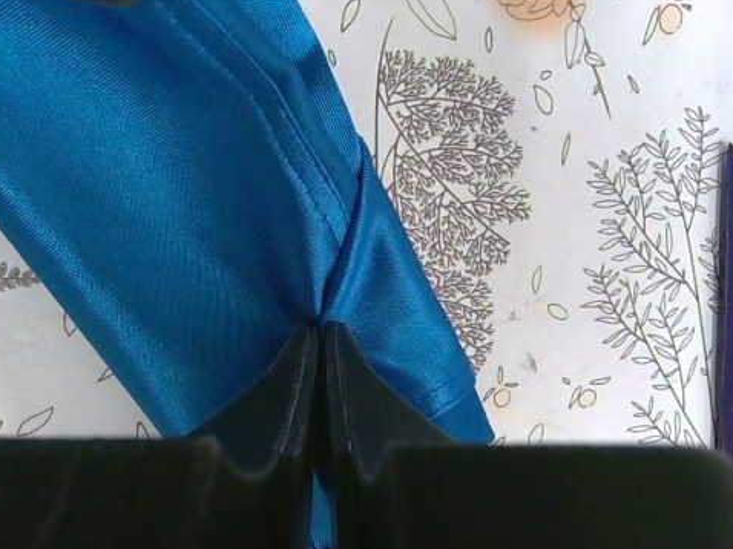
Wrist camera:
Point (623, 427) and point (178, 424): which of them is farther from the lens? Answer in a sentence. Between point (178, 424) and point (623, 427), the one that lies farther from the camera is point (623, 427).
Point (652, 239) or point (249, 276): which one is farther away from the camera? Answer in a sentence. Measured from the camera, the farther of point (652, 239) and point (249, 276) is point (652, 239).
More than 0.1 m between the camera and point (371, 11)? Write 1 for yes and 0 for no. 1
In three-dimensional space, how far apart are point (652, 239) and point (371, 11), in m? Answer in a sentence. Measured point to point, point (652, 239) and point (371, 11) are 0.105 m apart.
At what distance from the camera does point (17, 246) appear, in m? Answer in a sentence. The estimated depth of point (17, 246) from the camera is 0.133 m.
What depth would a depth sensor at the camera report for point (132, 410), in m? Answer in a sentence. Point (132, 410) appears at a camera distance of 0.149 m.
